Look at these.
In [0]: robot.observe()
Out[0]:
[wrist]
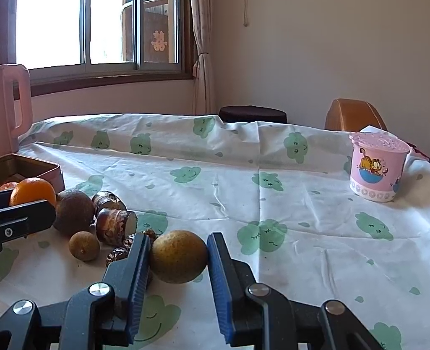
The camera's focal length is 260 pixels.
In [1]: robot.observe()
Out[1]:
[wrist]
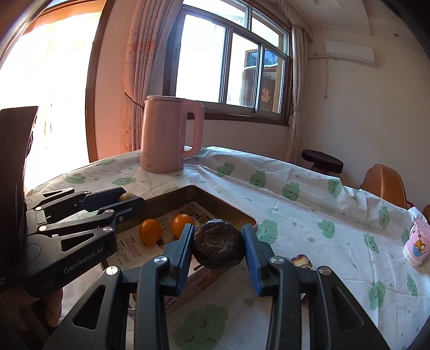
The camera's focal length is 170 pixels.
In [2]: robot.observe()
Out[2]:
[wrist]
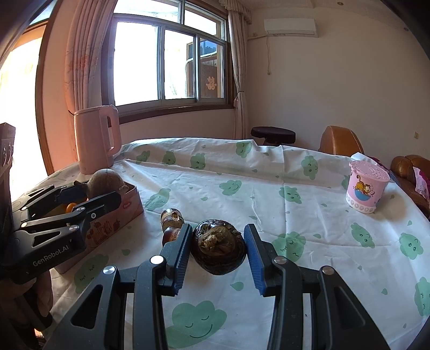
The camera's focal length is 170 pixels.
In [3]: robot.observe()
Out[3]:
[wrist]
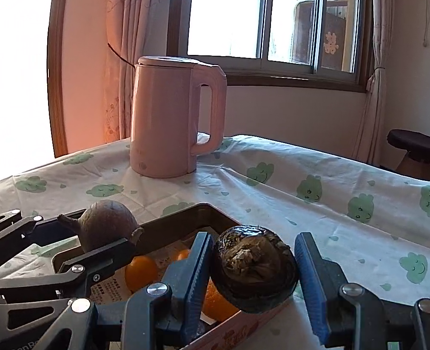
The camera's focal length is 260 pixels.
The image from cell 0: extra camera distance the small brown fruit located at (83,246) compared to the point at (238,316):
115 millimeters
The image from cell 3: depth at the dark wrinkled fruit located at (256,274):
97 millimeters
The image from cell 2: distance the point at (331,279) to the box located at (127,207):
269 millimeters
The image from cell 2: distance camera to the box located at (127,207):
235 millimeters
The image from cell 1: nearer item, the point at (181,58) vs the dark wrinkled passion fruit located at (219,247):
the dark wrinkled passion fruit located at (219,247)
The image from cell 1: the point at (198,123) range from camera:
418 millimeters
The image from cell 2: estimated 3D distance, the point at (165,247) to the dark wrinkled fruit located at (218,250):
33 millimeters
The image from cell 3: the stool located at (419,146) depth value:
1449 millimeters
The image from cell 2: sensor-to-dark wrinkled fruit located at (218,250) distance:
98 millimeters
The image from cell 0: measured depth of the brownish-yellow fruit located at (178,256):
104 millimeters
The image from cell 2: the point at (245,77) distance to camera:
2008 millimeters
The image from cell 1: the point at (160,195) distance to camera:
258 millimeters
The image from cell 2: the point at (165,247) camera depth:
89 millimeters
